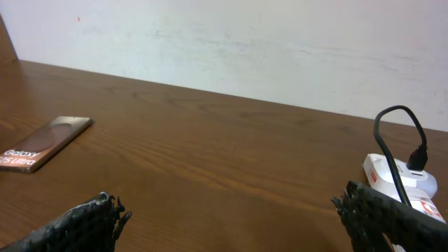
- How far to the left or right of where the gripper is pointing is the phone? Use cm.
= left 30.9
- Is the phone still farther away than 10 cm along the line the tool tip is pointing?
= yes
